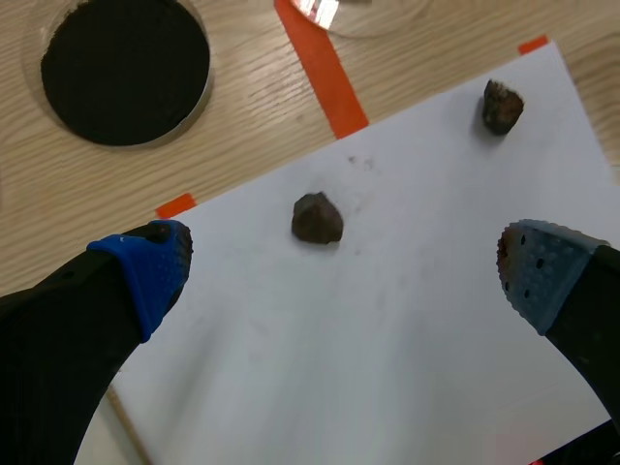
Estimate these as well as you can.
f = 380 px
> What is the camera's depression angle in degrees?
85 degrees.
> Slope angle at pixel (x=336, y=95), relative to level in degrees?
0 degrees.
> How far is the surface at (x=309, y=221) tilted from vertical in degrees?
51 degrees.
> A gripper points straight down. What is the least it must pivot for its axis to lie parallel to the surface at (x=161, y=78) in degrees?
88 degrees.
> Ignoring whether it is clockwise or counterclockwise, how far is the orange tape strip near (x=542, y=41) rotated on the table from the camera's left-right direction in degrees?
26 degrees.
